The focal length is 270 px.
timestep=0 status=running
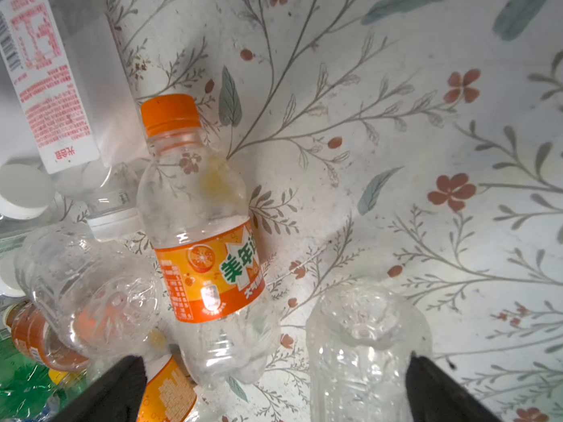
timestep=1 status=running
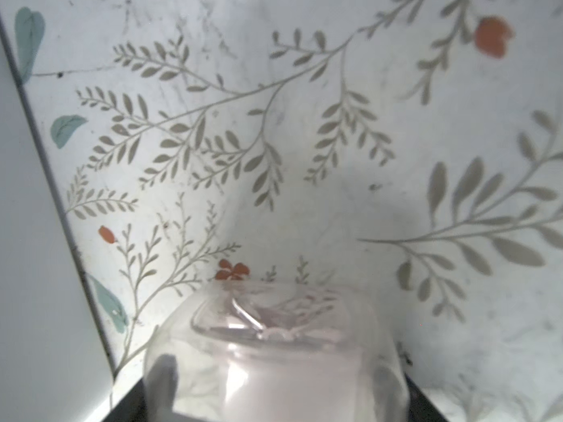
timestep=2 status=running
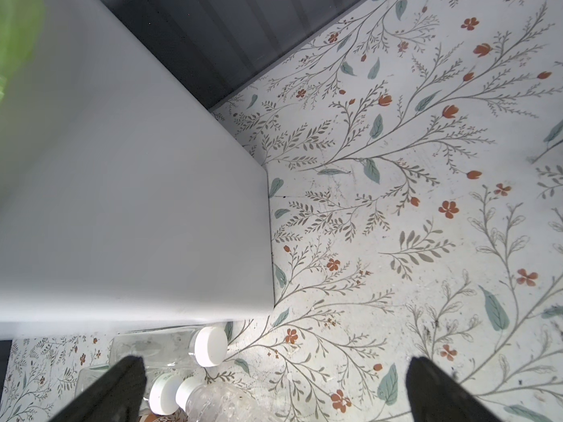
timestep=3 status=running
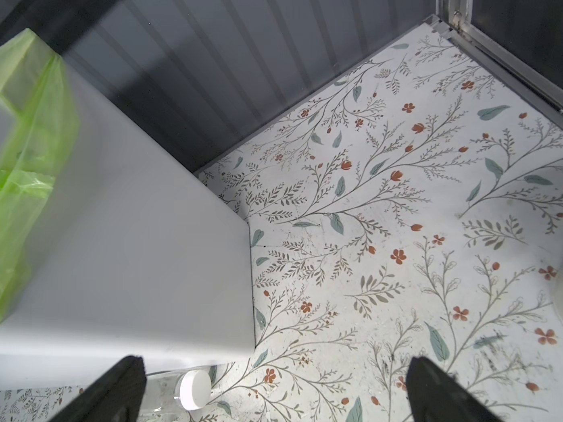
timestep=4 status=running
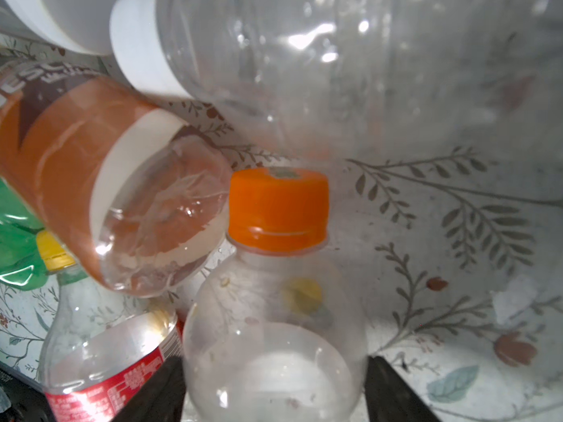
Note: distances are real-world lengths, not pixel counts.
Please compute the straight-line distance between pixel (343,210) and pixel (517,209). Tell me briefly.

About 5.4 centimetres.

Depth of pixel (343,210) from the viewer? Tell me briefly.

That's 10.8 centimetres.

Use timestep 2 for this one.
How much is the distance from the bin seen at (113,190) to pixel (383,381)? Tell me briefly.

Roughly 27.1 centimetres in a straight line.

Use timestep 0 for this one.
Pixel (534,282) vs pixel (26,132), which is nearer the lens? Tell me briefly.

Pretty sure it's pixel (534,282).

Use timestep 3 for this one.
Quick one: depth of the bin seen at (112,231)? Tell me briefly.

The bin seen at (112,231) sits about 21.0 centimetres away.

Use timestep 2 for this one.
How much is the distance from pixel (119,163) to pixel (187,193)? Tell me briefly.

About 6.1 centimetres, straight-line.

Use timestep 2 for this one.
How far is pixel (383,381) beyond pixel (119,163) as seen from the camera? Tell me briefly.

About 8.1 centimetres further away.

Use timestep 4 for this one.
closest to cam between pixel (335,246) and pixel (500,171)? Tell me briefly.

Closer: pixel (500,171)

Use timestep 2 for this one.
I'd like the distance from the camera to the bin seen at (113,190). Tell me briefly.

Roughly 16.5 centimetres.

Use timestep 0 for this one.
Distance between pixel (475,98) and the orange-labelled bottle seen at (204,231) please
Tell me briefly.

It's about 13.9 centimetres.

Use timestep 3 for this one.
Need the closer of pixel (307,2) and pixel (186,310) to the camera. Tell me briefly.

Pixel (186,310) is nearer.

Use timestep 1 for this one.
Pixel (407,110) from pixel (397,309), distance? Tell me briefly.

I get 6.0 centimetres.

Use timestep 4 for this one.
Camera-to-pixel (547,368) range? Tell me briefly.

It's roughly 9.3 centimetres from the lens.

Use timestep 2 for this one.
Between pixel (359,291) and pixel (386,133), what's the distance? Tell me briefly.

17.7 centimetres or so.

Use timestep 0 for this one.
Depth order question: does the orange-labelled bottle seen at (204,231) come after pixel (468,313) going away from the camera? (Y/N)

N

